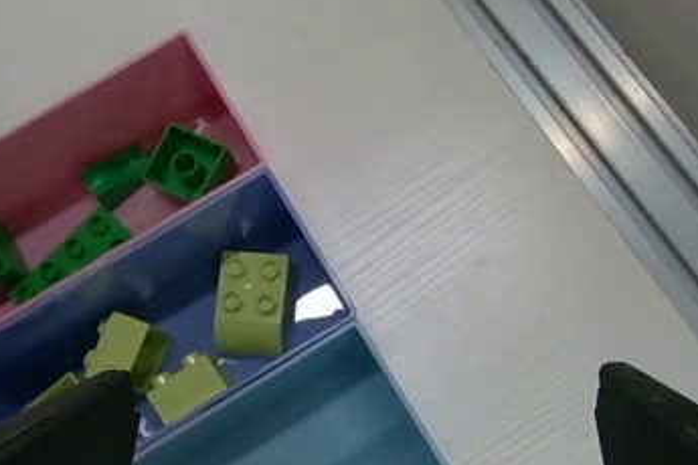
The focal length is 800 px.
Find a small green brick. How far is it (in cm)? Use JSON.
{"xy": [251, 280], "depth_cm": 37.1}
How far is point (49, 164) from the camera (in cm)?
37.5
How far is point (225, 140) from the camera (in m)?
0.406
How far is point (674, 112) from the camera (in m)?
0.431
